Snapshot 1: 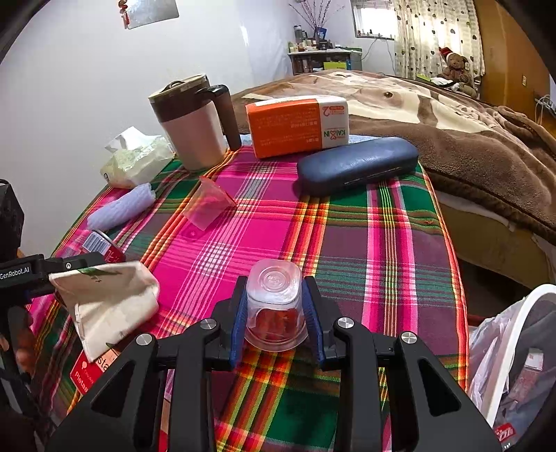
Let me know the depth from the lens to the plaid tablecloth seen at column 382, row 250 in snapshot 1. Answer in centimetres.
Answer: Its depth is about 14.8 centimetres.
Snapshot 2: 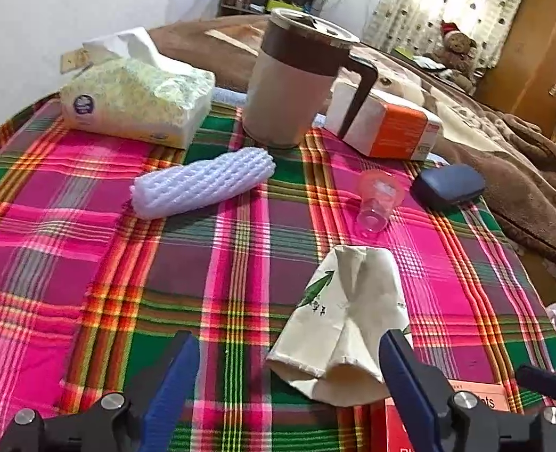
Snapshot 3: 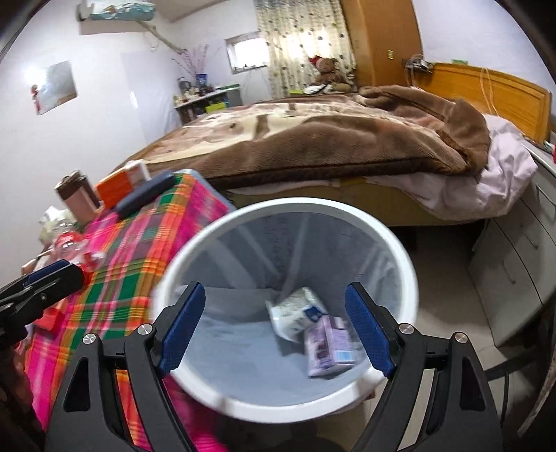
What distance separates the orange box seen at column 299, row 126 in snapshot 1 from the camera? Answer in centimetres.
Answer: Depth: 23.6 centimetres.
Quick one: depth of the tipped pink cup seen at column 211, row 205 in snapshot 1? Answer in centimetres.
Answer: Roughly 22.3 centimetres.
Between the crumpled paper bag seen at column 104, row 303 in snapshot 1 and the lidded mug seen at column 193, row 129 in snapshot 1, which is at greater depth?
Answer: The lidded mug, it's more distant.
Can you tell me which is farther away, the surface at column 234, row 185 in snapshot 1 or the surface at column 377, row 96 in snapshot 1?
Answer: Looks like the surface at column 377, row 96 in snapshot 1.
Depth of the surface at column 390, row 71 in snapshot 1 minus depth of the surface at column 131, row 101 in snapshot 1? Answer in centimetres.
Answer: Around 73.3 centimetres deeper.
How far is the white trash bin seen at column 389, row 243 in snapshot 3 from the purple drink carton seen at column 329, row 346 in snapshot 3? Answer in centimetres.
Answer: About 13.4 centimetres, straight-line.
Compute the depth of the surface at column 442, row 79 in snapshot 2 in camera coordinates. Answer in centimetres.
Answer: Close to 200.5 centimetres.
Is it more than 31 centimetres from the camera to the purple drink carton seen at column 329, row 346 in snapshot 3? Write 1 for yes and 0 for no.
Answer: 0
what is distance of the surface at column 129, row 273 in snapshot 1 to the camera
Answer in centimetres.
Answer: Depth: 11.9 centimetres.
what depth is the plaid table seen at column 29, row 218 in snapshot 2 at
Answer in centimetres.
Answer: About 18.3 centimetres from the camera.
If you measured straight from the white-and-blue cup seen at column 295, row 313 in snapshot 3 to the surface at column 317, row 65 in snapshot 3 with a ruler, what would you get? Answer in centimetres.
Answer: Somewhere around 259.1 centimetres.
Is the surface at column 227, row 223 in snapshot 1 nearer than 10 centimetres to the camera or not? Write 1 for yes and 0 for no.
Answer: 0
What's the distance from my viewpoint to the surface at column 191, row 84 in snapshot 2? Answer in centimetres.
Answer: It's 27.5 centimetres away.
